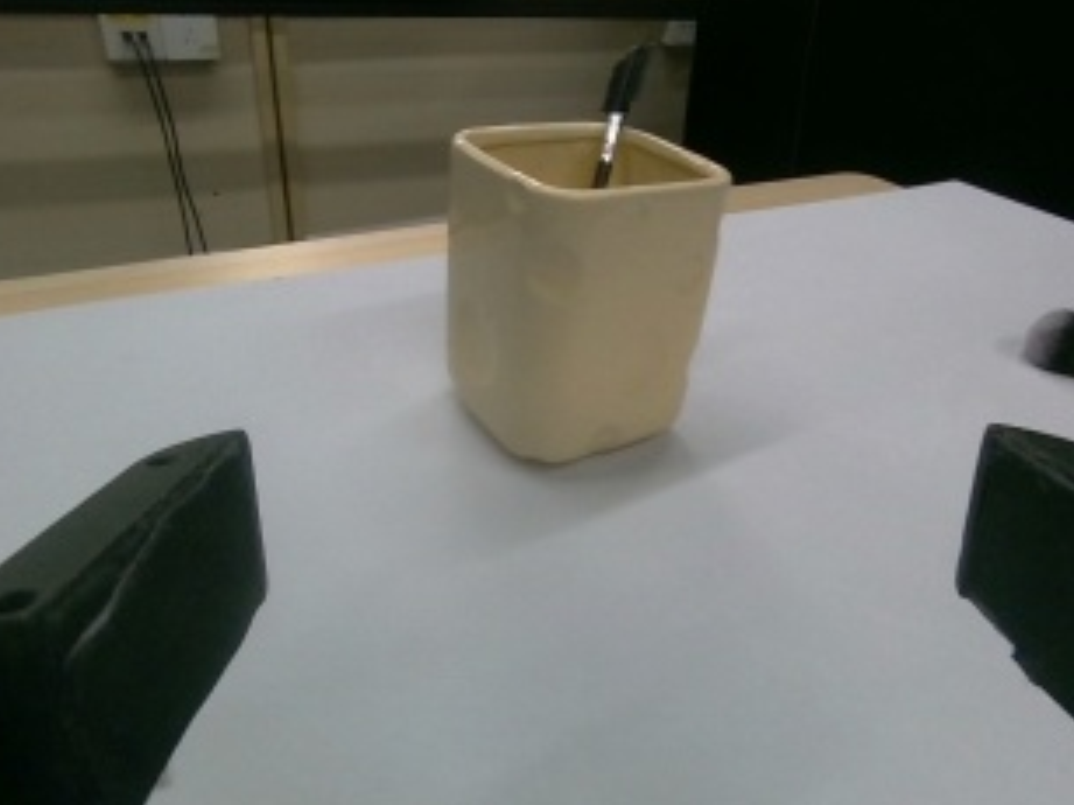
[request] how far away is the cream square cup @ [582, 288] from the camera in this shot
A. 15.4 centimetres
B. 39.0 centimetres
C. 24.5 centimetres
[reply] C.
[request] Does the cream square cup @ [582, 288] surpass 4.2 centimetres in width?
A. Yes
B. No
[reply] A.
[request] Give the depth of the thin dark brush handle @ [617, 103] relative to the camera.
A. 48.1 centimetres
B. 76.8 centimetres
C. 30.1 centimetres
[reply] C.
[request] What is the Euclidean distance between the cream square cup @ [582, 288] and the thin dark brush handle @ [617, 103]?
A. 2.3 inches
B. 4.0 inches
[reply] B.
